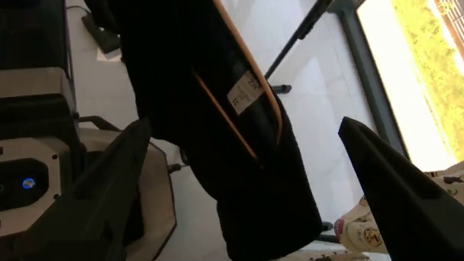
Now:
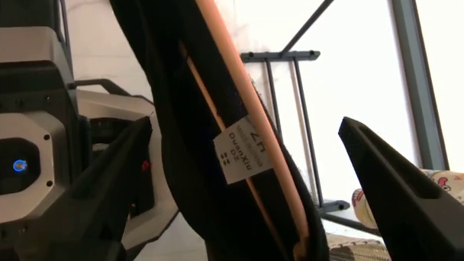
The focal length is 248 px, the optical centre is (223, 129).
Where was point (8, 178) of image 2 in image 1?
[18, 195]
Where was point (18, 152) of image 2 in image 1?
[28, 171]
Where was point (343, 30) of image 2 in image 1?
[310, 67]
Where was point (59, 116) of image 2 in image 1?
[65, 140]
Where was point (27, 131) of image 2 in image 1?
[37, 152]
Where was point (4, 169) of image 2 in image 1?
[14, 187]
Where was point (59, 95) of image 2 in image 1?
[66, 122]
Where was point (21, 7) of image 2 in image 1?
[38, 52]
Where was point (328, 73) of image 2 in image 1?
[300, 104]
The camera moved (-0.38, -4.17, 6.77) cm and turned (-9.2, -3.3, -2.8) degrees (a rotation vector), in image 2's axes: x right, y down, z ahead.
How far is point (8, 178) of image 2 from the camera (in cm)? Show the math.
Same point in image 1: (18, 195)
Lens distortion: small
Without the rotation = (18, 195) rotated by (9.2, 3.3, 2.8) degrees = (44, 143)
Disparity in x = 44 - 8 = 36 px
Pixels from centre = 44 - 223 = -179 px
Depth = (focal length * move right - pixels from centre * move ahead) / disparity = (248 * (-0.38) - (-179) * 6.77) / 36 = (-94.24 - (-1211.83)) / 36 = 1117.59 / 36 = 31.0 cm
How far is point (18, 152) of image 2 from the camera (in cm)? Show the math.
Same point in image 1: (28, 171)
Lens distortion: small
Without the rotation = (28, 171) rotated by (9.2, 3.3, 2.8) degrees = (51, 121)
Disparity in x = 51 - 18 = 33 px
Pixels from centre = 51 - 223 = -172 px
Depth = (focal length * move right - pixels from centre * move ahead) / disparity = (248 * (-0.38) - (-172) * 6.77) / 33 = (-94.24 - (-1164.44)) / 33 = 1070.2 / 33 = 32.4 cm
